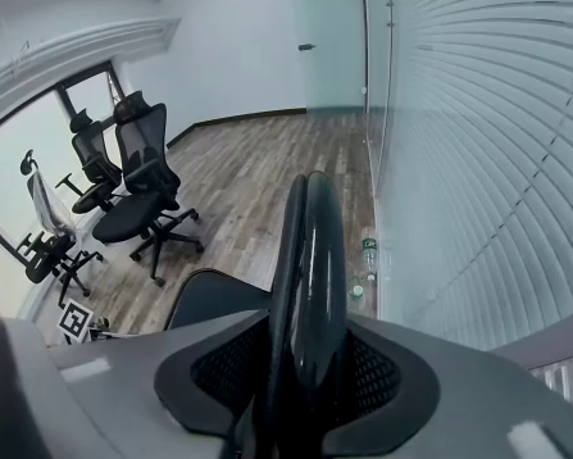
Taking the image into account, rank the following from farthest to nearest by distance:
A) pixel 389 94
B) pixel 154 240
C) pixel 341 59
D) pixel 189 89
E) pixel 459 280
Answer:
pixel 189 89 → pixel 341 59 → pixel 154 240 → pixel 389 94 → pixel 459 280

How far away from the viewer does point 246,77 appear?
2.332 metres

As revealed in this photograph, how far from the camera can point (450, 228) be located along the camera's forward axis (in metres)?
0.300

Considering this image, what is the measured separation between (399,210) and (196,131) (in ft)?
11.713

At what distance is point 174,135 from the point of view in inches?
112.98

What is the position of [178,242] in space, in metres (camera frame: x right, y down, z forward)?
(-0.824, 0.107, 1.389)

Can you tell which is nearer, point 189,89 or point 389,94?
point 389,94

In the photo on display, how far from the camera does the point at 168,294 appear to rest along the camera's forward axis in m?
1.110

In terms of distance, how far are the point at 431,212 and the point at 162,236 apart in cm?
151.0

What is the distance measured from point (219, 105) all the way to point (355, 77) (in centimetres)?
214.2

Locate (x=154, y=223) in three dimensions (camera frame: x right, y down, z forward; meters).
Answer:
(-0.938, -0.034, 1.239)

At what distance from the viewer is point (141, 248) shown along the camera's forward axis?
127.3 cm

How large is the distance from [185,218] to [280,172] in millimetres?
931

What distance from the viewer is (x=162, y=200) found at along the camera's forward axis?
3.472 feet

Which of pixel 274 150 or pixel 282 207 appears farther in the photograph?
pixel 274 150

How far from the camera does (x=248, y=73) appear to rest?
7.490 feet

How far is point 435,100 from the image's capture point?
1.027 feet

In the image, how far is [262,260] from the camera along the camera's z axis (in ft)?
3.848

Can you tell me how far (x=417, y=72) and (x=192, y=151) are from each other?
276.3 cm

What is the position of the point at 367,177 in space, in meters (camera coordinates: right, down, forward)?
(0.661, -0.427, 1.466)

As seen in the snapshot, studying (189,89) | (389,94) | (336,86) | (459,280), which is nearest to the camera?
(459,280)

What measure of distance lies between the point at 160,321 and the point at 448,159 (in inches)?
57.09

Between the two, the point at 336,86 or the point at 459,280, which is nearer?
the point at 459,280
